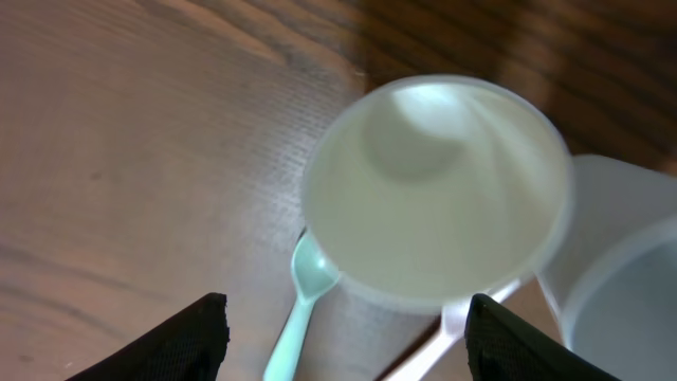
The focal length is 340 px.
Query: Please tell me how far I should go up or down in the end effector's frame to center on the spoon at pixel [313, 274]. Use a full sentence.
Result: The gripper's vertical error to the spoon at pixel [313, 274], expressed in its own frame, is 6.8 cm down.
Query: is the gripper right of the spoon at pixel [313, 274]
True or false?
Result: True
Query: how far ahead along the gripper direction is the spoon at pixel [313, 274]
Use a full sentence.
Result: For the fingertips to be even with the spoon at pixel [313, 274], the arm must advance 9.7 cm.
